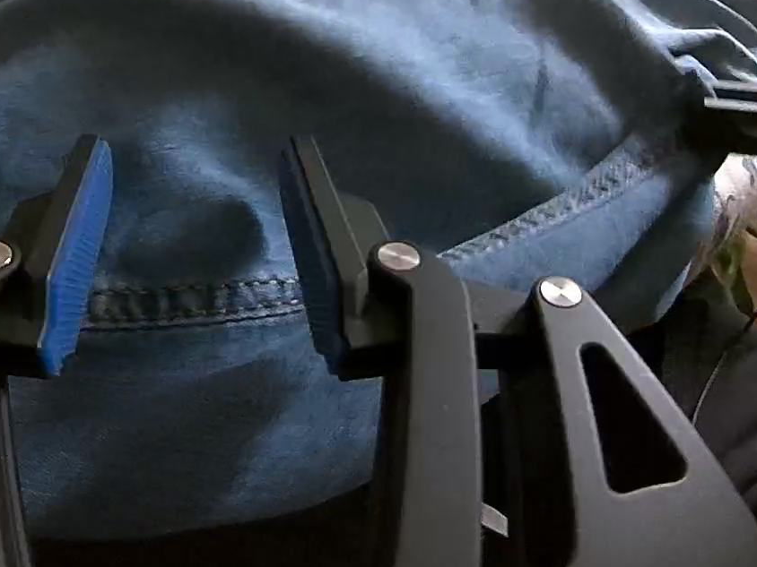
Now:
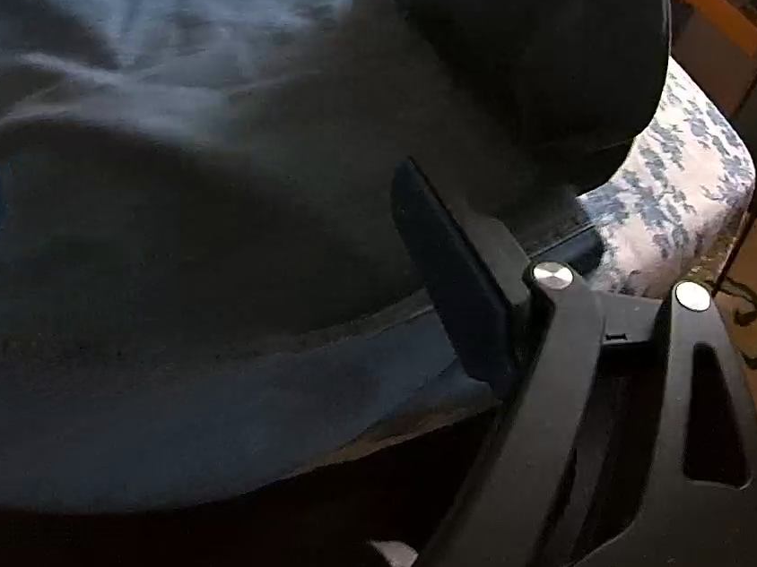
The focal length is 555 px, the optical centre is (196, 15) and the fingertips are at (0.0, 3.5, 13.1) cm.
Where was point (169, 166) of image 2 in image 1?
[256, 38]
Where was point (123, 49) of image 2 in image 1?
out of view
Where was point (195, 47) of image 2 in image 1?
out of view
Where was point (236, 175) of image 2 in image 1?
[346, 47]
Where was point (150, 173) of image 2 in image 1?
[231, 49]
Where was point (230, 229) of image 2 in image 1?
[341, 119]
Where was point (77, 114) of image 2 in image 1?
out of view
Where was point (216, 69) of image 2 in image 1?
out of view
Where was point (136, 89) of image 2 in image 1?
out of view
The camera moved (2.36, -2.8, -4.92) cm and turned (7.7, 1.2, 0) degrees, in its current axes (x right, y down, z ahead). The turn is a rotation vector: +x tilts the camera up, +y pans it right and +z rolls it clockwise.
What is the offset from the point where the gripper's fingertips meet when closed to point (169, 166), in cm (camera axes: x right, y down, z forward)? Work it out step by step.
Match in image 1: (256, 38)
Lens distortion: small
With the camera's turn undone = (256, 38) rotated by (-7.7, -1.2, 0) degrees = (245, 113)
Disparity in x = 245 - 169 = 76 px
Pixels from centre = 245 - 196 = 49 px
Depth = (focal length × move right - pixels from centre × move ahead) / disparity = (555 × 2.36 - 49 × (-4.92)) / 76 = (1309.8 - (-241.08)) / 76 = 1550.88 / 76 = 20.4 cm
Right of the camera = (x - centre x) × depth / focal length = (169 - 196) × 20.4 / 555 = -1.0 cm
Down from the camera = (y - centre y) × depth / focal length = (166 - 15) × 20.4 / 555 = 5.6 cm
From the fingertips = (right, down, depth) - fingertips = (-1.0, 5.6, 20.4) - (0.0, 3.5, 13.1) = (-1.0, 2.1, 7.3) cm
Would the fingertips close on that exact spot? no
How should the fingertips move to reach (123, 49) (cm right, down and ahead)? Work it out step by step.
Match in image 1: out of view, so can't triangulate
Depth by eye ≈ 25.3 cm
Right of the camera = (x - centre x) × depth / focal length = (123 - 196) × 25.3 / 555 = -3.3 cm
Down from the camera = (y - centre y) × depth / focal length = (49 - 15) × 25.3 / 555 = 1.5 cm
From the fingertips = (right, down, depth) - fingertips = (-3.3, 1.5, 25.3) - (0.0, 3.5, 13.1) = (-3.3, -2.0, 12.2) cm
Would the fingertips close on that exact spot? no
